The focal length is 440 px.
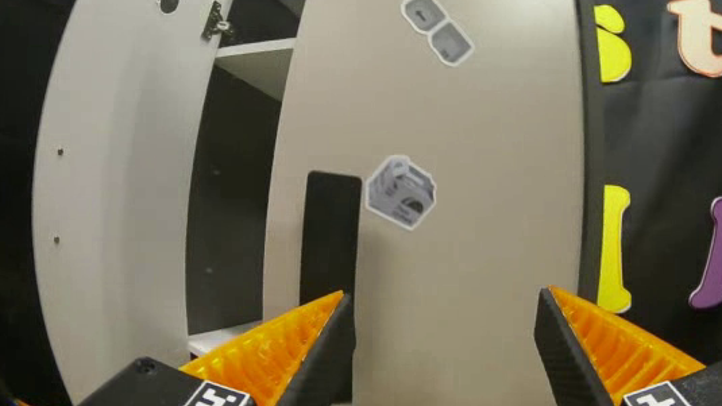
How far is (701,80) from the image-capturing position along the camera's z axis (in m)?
0.715

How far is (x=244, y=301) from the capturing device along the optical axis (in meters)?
0.767

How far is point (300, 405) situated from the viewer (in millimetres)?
99

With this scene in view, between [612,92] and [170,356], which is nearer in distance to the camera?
[170,356]

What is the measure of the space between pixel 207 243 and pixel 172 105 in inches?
9.93

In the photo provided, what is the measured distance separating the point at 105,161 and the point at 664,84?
1066 millimetres

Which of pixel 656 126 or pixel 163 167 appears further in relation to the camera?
pixel 656 126

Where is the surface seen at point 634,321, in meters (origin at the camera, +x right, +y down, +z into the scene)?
(0.543, 0.310, 0.728)

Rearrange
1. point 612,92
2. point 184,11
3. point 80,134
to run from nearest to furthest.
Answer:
point 80,134, point 184,11, point 612,92

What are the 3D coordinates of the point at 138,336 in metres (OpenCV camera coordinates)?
(-0.322, 0.226, 0.521)

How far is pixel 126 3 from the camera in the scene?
43.0 cm

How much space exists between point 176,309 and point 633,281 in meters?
0.836

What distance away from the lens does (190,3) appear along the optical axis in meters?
0.529

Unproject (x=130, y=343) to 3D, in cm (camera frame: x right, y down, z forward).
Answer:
(-33.0, 23.5, 50.7)

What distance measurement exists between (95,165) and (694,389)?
0.562 meters

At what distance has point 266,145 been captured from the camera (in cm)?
78.3

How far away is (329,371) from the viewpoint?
129mm

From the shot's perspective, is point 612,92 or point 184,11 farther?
point 612,92

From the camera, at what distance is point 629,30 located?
2.591ft

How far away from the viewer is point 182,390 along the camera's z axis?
0.279 ft

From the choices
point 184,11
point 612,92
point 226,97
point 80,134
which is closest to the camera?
point 80,134

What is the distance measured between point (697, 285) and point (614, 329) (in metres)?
0.875

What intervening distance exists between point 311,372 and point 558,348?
0.075 m
